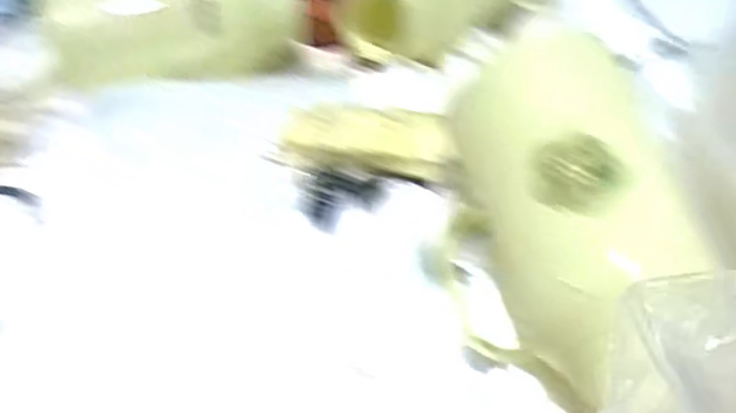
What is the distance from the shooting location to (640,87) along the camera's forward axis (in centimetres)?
69.7

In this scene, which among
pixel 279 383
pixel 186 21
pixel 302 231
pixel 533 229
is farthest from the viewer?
pixel 186 21

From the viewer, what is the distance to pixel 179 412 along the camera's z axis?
0.561 meters

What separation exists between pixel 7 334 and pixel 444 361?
33.6cm

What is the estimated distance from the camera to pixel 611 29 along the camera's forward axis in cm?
75.4

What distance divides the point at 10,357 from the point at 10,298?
0.048m

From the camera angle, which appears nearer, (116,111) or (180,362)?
(180,362)

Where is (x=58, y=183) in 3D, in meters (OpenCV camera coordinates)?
(-0.262, -0.020, 0.664)

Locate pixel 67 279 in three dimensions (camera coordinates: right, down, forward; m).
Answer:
(-0.239, 0.058, 0.622)

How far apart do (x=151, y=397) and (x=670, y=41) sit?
1.834ft

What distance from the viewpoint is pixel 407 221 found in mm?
607

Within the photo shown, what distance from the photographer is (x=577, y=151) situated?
47.3 centimetres

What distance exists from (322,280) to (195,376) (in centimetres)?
11.7

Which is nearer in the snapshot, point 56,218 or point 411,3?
point 56,218

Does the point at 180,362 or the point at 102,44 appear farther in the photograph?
the point at 102,44

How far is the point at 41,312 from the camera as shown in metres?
0.607

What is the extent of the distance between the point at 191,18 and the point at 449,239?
38.9 centimetres

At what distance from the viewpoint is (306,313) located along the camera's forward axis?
1.921ft

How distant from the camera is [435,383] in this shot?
1.766 ft

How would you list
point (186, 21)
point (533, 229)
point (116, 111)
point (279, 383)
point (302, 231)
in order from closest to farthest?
point (533, 229) < point (279, 383) < point (302, 231) < point (116, 111) < point (186, 21)

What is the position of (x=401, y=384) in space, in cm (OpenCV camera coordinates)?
(2.4, 12.7, 54.6)

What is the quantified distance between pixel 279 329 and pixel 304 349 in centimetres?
2.5

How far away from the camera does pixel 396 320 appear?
0.570m
